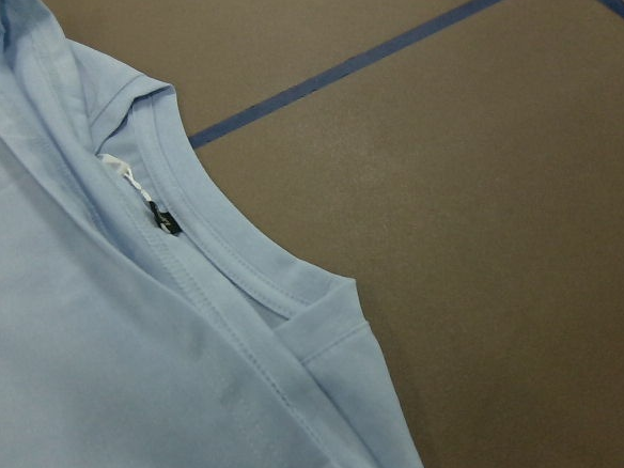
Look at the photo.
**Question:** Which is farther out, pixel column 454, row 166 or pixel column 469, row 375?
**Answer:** pixel column 454, row 166

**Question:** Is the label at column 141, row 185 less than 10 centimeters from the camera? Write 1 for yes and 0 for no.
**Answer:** 0

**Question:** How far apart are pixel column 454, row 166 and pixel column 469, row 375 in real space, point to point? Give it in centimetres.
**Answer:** 9.4

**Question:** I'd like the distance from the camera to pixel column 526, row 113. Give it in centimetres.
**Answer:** 22.9

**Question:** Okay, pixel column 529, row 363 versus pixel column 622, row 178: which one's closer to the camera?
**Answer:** pixel column 529, row 363

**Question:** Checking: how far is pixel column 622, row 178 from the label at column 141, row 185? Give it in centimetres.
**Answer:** 21.9

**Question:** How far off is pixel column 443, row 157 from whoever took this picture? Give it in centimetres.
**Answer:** 22.5

